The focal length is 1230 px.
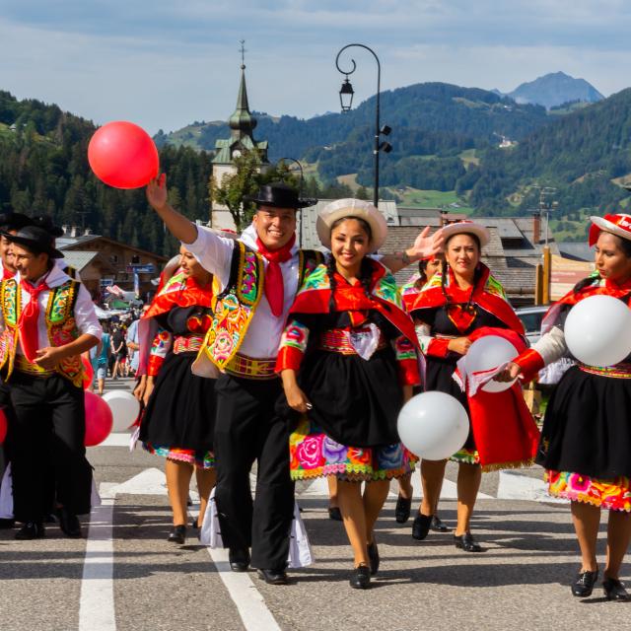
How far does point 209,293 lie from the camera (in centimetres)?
800

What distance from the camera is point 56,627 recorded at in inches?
213

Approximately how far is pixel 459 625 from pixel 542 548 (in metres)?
2.42

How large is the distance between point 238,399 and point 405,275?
48009 mm

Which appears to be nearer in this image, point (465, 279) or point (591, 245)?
point (591, 245)

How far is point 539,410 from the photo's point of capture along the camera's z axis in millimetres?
18984

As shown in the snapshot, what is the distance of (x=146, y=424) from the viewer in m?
8.16

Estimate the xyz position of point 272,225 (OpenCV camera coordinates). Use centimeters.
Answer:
(-23, -49, 665)

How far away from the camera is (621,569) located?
7086 millimetres

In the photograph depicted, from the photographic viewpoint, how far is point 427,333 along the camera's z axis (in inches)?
318

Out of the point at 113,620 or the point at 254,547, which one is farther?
the point at 254,547

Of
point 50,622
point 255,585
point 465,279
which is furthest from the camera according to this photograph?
point 465,279

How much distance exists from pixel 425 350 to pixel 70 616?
3.23 m

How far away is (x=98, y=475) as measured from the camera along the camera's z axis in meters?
11.4

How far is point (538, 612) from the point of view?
5.84 meters

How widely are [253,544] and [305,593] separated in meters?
0.51

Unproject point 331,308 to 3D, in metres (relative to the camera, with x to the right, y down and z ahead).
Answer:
(0.08, -0.04, 6.43)

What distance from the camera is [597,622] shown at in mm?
5652

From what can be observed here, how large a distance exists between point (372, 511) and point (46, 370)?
8.47 feet

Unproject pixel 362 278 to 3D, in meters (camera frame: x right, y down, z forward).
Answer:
(0.25, -0.20, 6.57)

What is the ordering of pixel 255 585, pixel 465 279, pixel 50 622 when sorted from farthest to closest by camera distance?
pixel 465 279
pixel 255 585
pixel 50 622

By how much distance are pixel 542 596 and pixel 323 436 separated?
1375 mm

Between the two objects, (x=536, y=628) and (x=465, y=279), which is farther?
(x=465, y=279)
